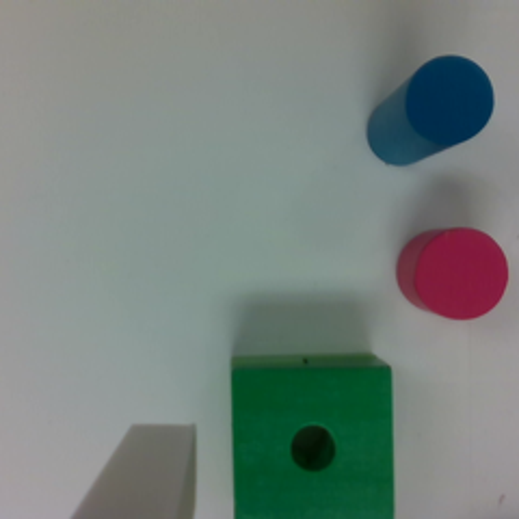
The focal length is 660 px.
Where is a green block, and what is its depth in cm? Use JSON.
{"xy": [312, 416], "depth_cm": 25.0}
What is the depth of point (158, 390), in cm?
27.8
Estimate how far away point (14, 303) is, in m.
0.07
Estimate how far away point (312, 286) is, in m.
0.28
